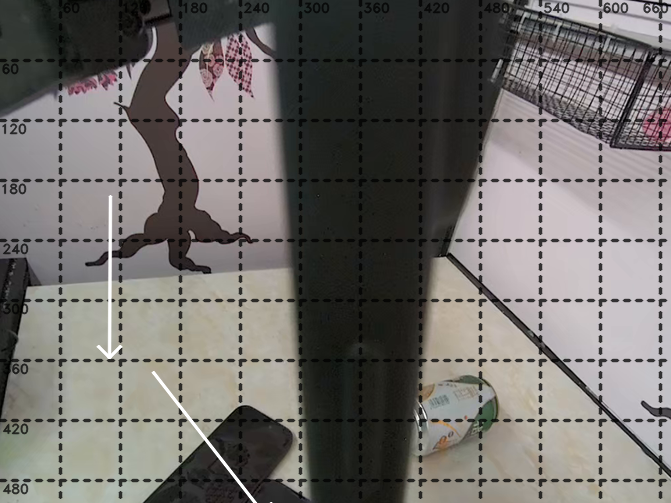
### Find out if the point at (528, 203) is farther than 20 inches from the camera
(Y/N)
Y.

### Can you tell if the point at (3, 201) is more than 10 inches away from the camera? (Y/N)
Y.

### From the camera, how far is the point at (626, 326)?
I'd estimate 24.7 inches.

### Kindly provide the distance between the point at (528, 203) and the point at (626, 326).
The distance is about 9.8 inches.

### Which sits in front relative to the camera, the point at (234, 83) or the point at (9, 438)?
Going with the point at (9, 438).

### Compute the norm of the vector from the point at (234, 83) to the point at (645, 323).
roughly 26.0 inches

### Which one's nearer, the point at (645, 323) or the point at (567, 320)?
Looks like the point at (645, 323).

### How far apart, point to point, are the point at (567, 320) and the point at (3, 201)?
It's about 33.1 inches.

